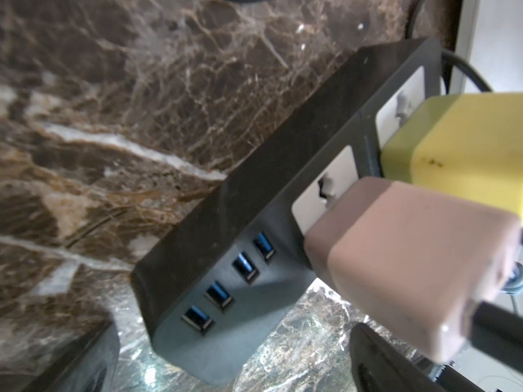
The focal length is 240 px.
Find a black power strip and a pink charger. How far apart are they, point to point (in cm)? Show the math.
Black power strip: pixel (223, 277), depth ≈ 7.7 cm
Pink charger: pixel (412, 250), depth ≈ 6.7 cm
Difference across the image ≈ 5.4 cm
Depth difference = 7.7 - 6.7 = 1.0 cm
Total distance = √(difference across the image² + depth difference²) = √(5.4² + 1.0²) = 5.5 cm
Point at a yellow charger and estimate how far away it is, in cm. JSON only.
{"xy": [489, 149], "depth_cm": 8.1}
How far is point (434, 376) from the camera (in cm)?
39.3
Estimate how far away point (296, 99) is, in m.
0.110
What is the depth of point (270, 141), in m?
0.104
